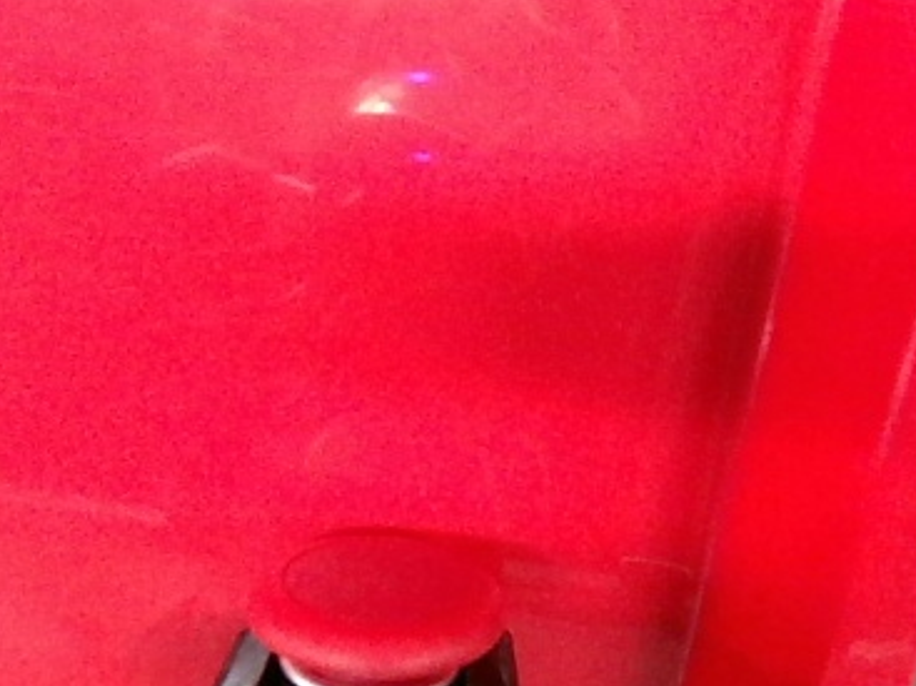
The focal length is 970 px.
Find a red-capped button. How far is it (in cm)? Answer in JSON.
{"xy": [373, 609], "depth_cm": 14.0}
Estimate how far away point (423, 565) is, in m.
0.15
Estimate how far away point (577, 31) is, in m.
0.14
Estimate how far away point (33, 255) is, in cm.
14.6
